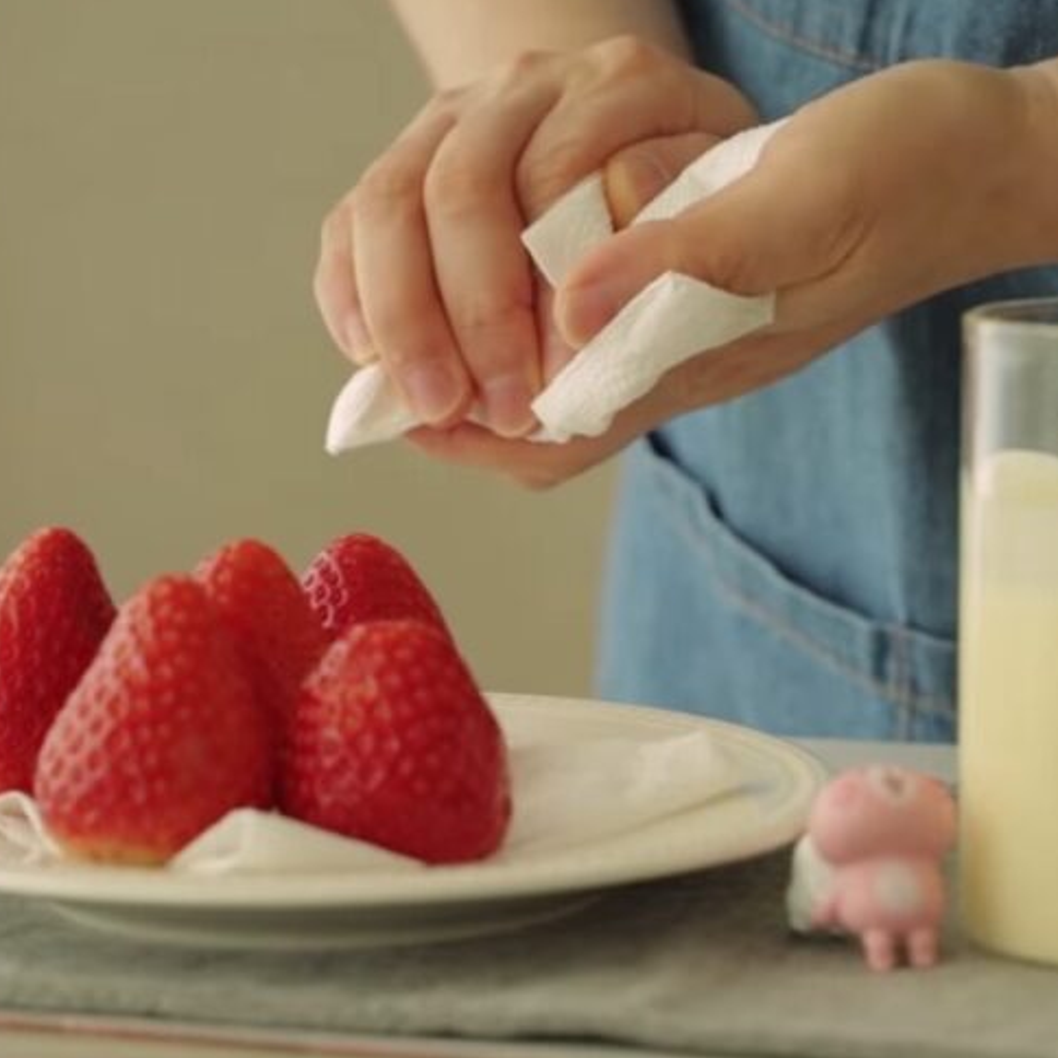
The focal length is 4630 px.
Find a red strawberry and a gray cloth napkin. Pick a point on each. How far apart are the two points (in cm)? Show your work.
Red strawberry: at (156, 733), depth ≈ 85.0 cm
Gray cloth napkin: at (731, 971), depth ≈ 84.4 cm
Offset in the image plane ≈ 11.4 cm
Depth offset = 85.0 − 84.4 = 0.6 cm
Distance = √(offset in the image plane² + depth offset²) = √(11.4² + 0.6²) = 11.4 cm
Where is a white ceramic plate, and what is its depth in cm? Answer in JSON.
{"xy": [353, 899], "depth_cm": 83.4}
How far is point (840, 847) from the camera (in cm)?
85.2
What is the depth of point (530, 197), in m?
1.068
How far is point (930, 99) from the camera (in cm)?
103.1
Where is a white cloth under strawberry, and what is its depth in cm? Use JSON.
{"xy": [294, 844], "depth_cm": 84.4}
